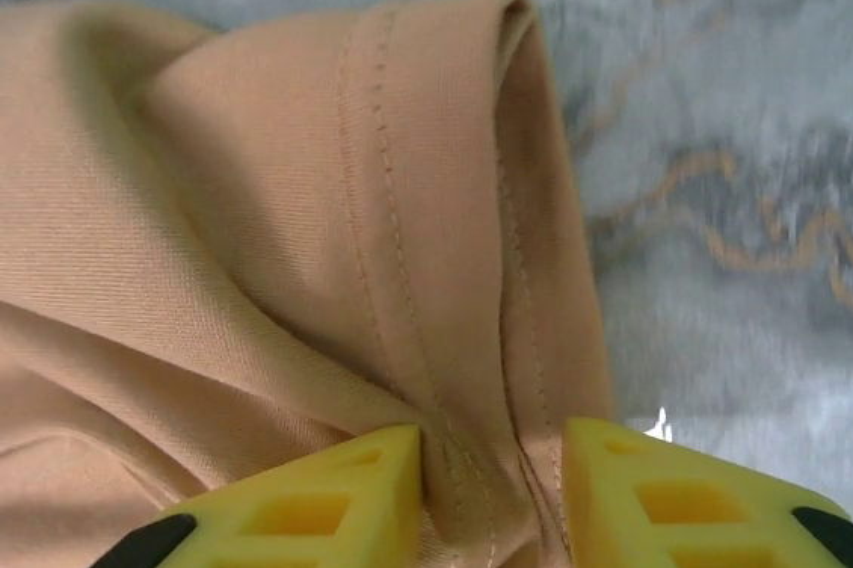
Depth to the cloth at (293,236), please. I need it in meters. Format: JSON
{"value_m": 0.085}

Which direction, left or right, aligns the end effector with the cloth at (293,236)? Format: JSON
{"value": "left"}

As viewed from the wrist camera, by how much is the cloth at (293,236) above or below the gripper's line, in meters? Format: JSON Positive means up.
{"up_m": 0.034}

